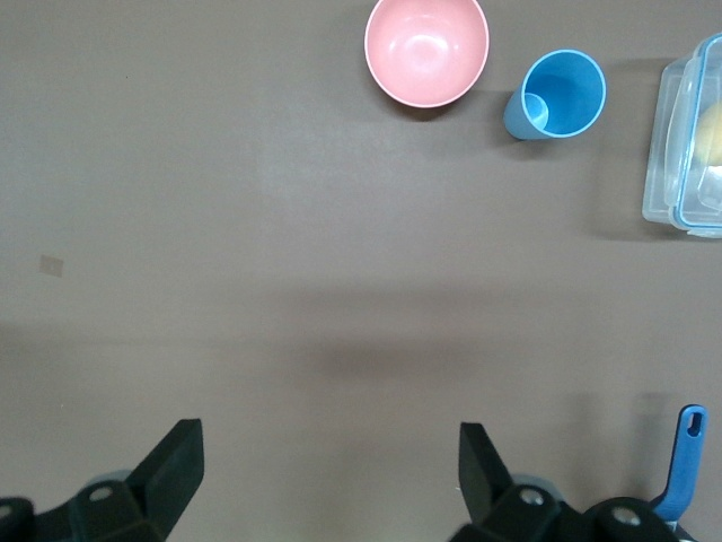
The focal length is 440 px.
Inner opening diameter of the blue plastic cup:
75 mm
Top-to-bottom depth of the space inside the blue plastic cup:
100 mm
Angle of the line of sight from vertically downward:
8°
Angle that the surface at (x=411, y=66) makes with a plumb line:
83°
